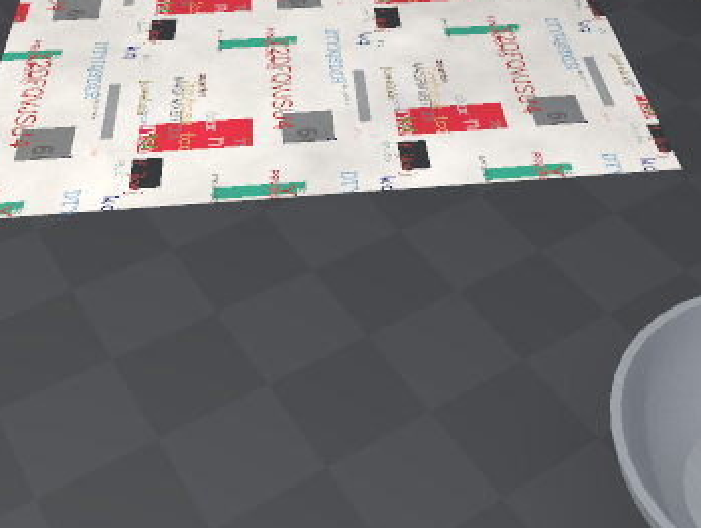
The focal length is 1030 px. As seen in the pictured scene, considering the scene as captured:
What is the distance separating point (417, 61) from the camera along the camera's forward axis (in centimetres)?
48.7

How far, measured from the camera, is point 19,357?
0.364 meters

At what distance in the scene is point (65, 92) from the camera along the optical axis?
18.74 inches

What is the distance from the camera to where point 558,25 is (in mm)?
507

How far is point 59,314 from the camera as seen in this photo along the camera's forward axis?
0.378 metres

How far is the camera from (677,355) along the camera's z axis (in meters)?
0.323

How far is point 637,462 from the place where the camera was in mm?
299

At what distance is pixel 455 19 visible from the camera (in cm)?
51.3
